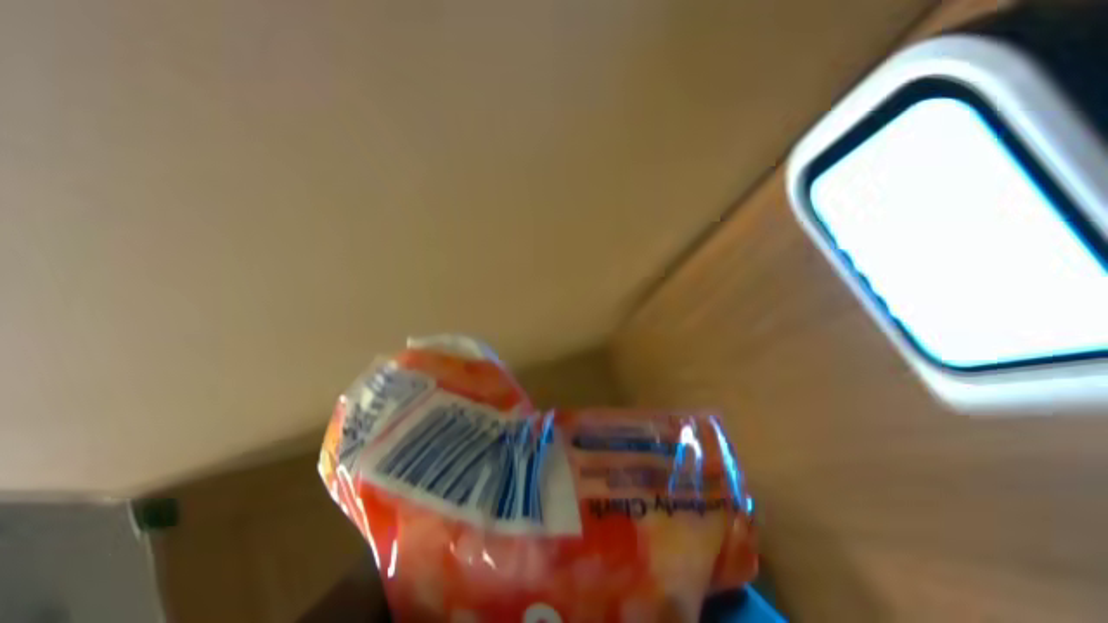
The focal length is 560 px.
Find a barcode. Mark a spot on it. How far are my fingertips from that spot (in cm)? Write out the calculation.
Where the fingertips would meet: pixel (547, 516), depth ~ 9.5 cm
Barcode: pixel (468, 456), depth ~ 6.9 cm
Forward = object depth - fingertip depth = 6.9 - 9.5 = -2.6 cm
Right of the fingertips ~ -1.0 cm
Down from the fingertips ~ -1.7 cm
Straight-line distance = sqrt(forward**2 + right**2 + down**2) = sqrt((-2.6)**2 + (-1.0)**2 + (-1.7)**2) = 3.3 cm
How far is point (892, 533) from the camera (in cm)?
32.2
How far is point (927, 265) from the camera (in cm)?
16.4
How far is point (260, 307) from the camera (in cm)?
35.7
